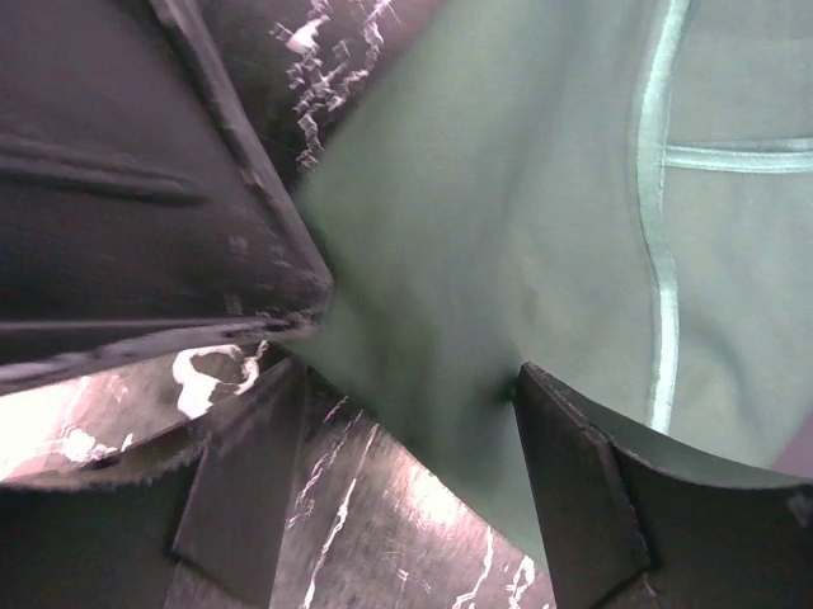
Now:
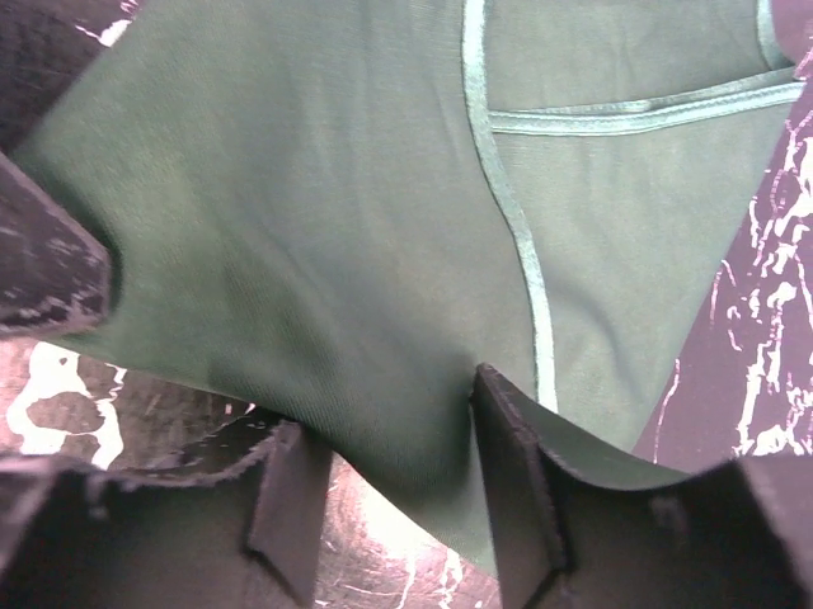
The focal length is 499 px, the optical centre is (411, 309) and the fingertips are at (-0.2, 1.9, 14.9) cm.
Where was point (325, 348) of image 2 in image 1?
[428, 353]
